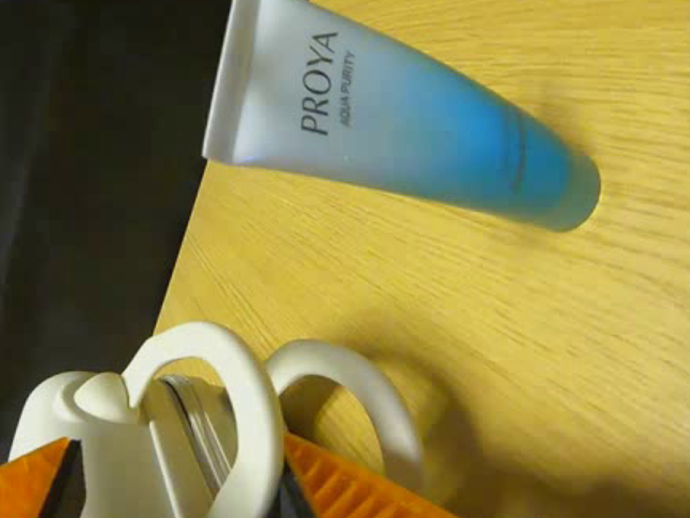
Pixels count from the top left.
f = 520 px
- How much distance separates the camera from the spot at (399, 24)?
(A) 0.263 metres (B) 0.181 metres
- (A)
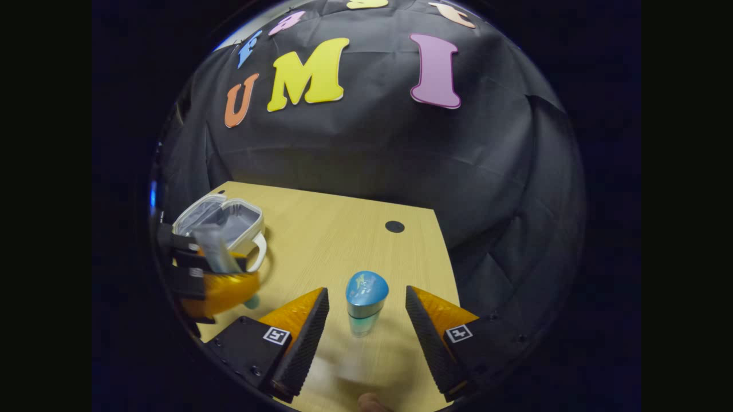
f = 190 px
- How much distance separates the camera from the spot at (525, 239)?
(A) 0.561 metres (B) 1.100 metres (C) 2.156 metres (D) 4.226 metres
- (A)
